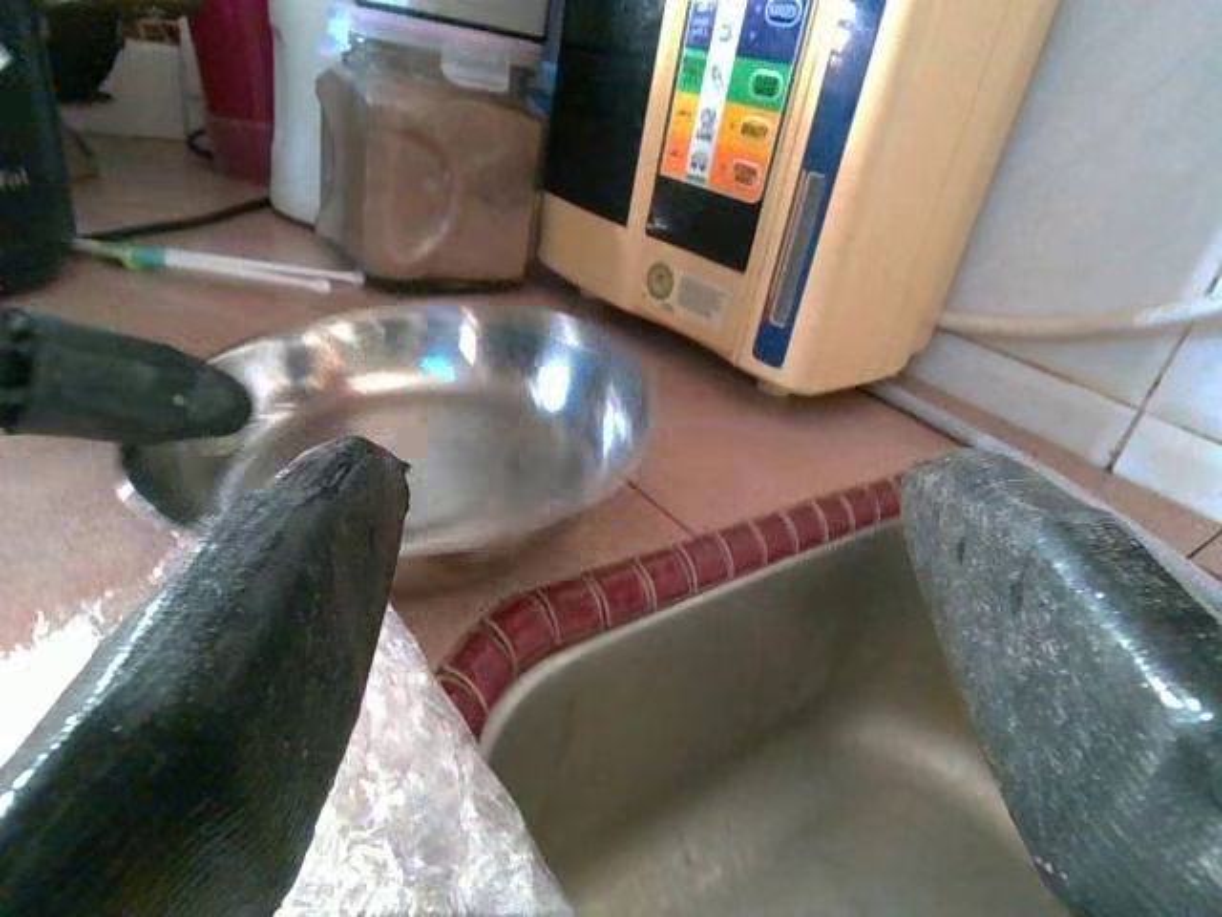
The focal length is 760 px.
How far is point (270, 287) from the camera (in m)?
0.425
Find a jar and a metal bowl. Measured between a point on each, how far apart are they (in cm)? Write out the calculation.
Jar: at (430, 125), depth ≈ 40.2 cm
Metal bowl: at (516, 411), depth ≈ 29.6 cm
Gap across the image ≈ 16.8 cm
Depth gap = 40.2 − 29.6 = 10.6 cm
Total distance = √(gap across the image² + depth gap²) = √(16.8² + 10.6²) = 19.9 cm
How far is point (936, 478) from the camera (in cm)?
9.1
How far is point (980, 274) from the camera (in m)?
0.436
